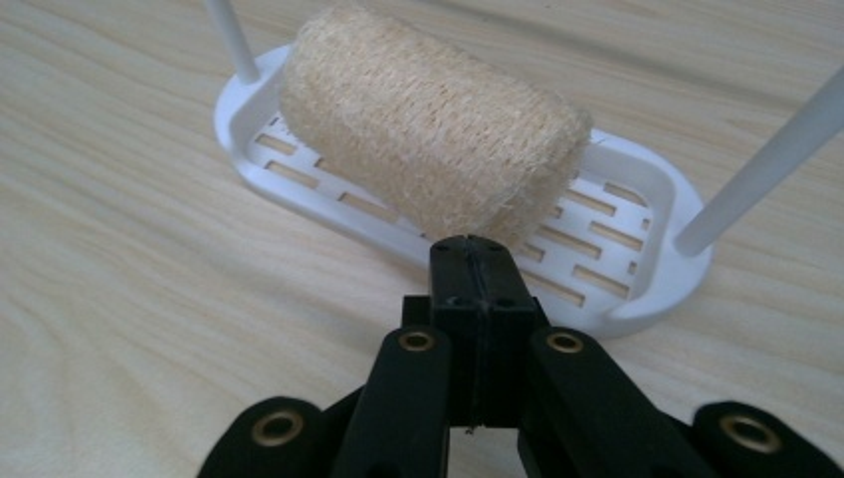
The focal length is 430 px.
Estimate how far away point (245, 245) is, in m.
0.142
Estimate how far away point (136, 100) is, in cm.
17.5
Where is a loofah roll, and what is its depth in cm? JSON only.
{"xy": [458, 142], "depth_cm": 10.5}
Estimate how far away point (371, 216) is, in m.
0.141
